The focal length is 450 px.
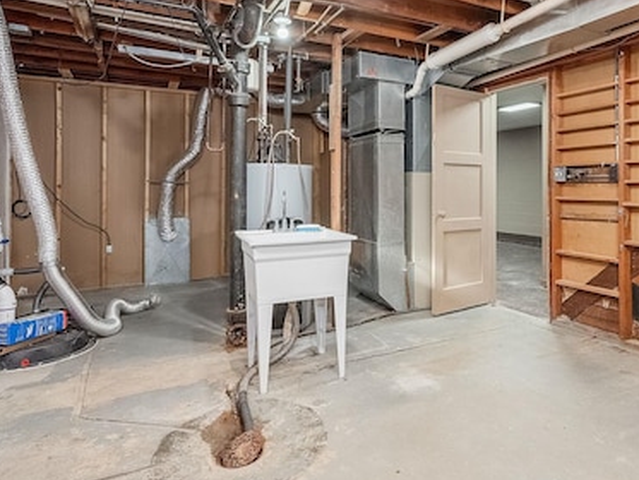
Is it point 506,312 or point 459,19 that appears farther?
point 506,312

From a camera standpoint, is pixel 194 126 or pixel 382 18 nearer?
pixel 382 18

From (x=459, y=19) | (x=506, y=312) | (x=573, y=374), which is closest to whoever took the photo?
(x=573, y=374)

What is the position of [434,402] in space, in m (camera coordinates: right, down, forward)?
(0.64, 0.86, 2.42)

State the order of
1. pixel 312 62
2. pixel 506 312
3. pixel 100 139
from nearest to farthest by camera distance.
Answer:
pixel 506 312 < pixel 312 62 < pixel 100 139

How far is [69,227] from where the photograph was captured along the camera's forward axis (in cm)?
566

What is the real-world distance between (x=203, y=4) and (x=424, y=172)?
89.5 inches

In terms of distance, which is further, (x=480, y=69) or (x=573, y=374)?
(x=480, y=69)

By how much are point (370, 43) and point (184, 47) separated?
1.63 meters

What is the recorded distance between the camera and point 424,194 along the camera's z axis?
410 centimetres

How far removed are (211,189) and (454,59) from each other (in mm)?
3650

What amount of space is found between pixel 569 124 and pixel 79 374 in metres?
3.97

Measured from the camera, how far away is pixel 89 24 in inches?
140

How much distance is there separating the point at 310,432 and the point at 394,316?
1997 millimetres

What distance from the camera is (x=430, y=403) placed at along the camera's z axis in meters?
2.41

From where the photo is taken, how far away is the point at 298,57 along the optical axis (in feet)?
13.7

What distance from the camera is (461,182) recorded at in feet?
13.3

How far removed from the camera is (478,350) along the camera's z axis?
3.12 m

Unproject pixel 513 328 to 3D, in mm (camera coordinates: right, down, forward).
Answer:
(1624, 731, 3560)

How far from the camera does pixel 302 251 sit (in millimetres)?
2693

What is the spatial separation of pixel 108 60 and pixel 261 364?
12.2 ft

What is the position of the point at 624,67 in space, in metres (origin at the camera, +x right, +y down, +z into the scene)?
(2.25, -1.27, 2.84)

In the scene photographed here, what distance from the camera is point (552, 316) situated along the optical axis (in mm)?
3613
